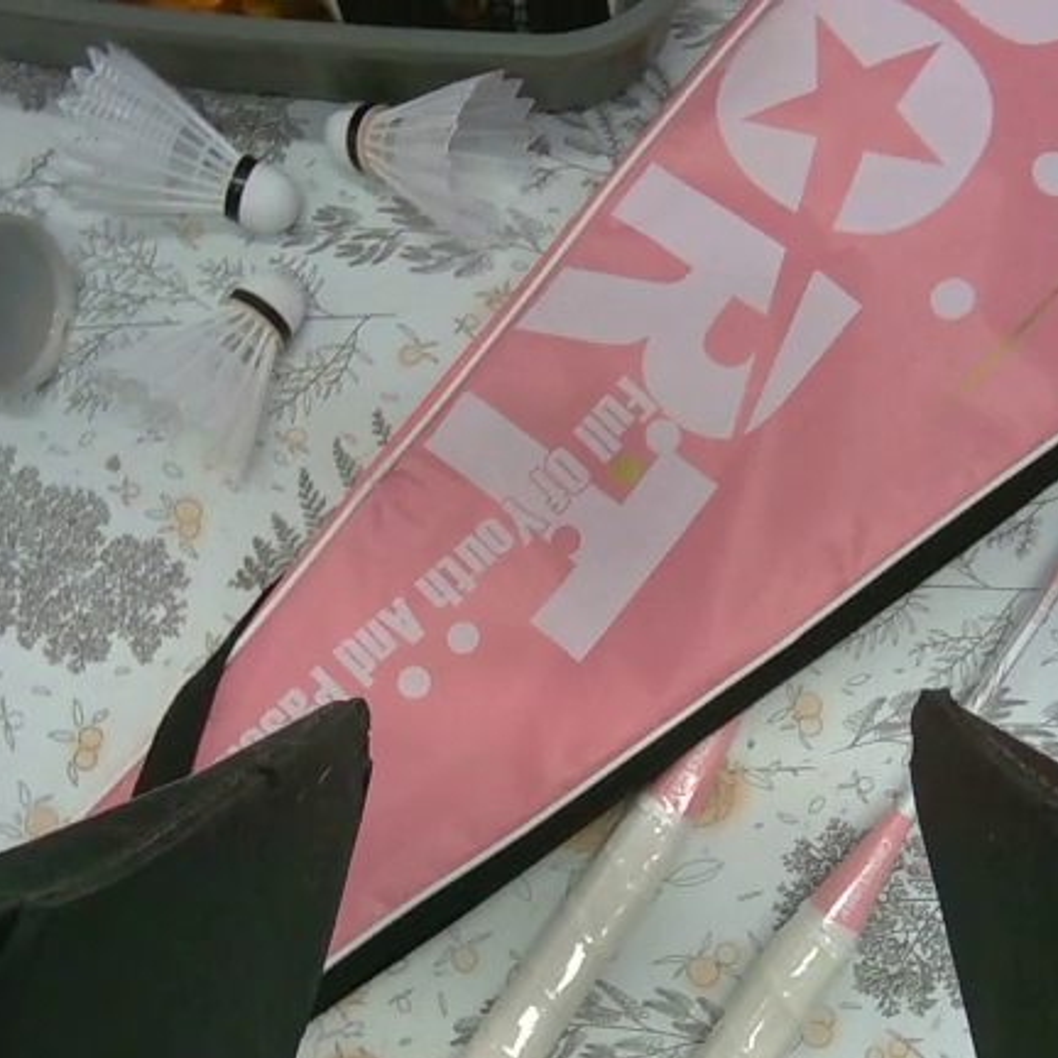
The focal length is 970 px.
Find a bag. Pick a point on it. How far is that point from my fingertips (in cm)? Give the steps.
Where the fingertips would meet: at (638, 722), depth ≈ 14.9 cm
Bag: at (917, 243), depth ≈ 35.8 cm
Forward = object depth - fingertip depth = 35.8 - 14.9 = 20.9 cm
Right of the fingertips ≈ 10.2 cm
Down from the fingertips ≈ -15.2 cm
Distance = sqrt(forward^2 + right^2 + down^2) = sqrt(20.9^2 + 10.2^2 + (-15.2)^2) = 27.8 cm
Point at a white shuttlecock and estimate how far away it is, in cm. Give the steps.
Pixel: (442, 148)
Edge pixels: (401, 196), (476, 75)
Apparent size = sqrt((476 - 401)^2 + (196 - 75)^2) = 142 px
Real size ≈ 5.2 cm
Distance = focal length * real size / apparent size = 970 * 5.2 / 142 = 35.5 cm
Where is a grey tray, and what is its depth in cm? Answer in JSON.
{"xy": [295, 60], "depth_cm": 35.6}
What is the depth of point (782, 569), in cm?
34.8
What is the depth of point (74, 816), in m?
0.357
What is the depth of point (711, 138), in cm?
37.3
